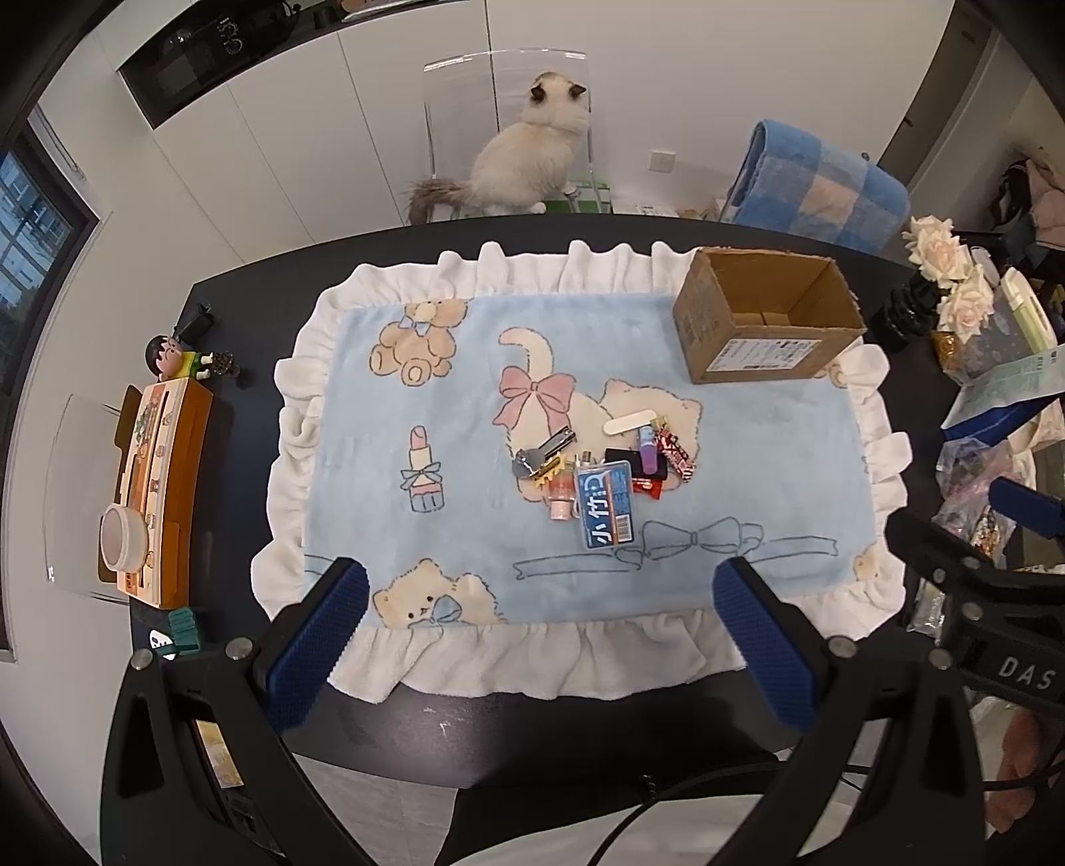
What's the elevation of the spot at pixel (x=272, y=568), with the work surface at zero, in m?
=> Approximately 0.03 metres
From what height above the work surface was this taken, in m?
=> Approximately 0.43 metres
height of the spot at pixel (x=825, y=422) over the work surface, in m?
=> Approximately 0.00 metres
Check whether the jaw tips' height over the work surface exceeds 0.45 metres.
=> No
